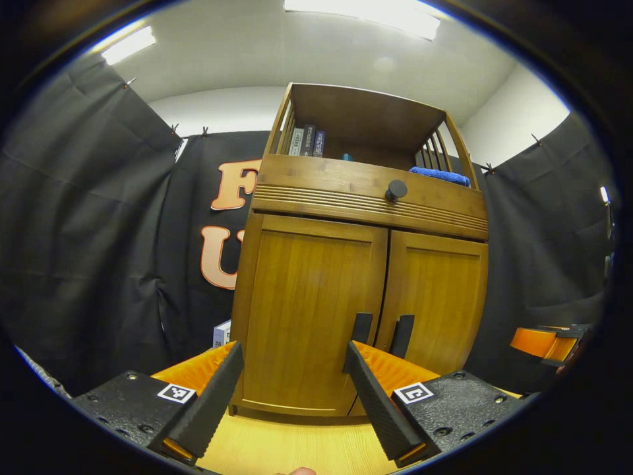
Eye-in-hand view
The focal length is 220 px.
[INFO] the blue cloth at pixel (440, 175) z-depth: 44.3 centimeters.
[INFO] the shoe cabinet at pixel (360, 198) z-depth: 40.1 centimeters.
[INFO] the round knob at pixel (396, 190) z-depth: 36.8 centimeters.
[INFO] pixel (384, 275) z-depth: 37.6 centimeters.
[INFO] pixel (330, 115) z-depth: 68.6 centimeters.
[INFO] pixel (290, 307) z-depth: 36.0 centimeters.
